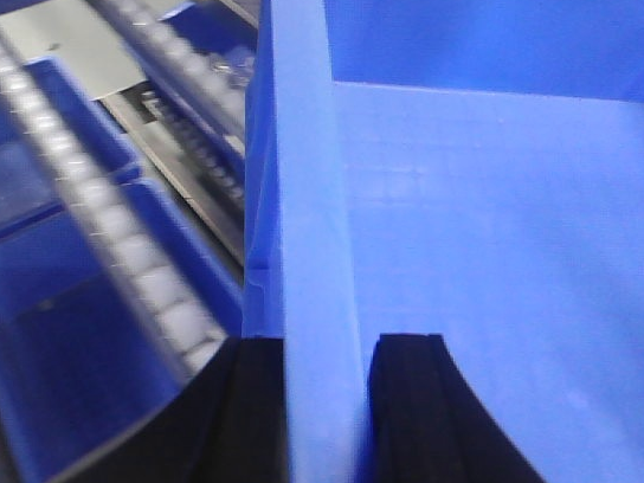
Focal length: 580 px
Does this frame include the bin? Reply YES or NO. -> YES
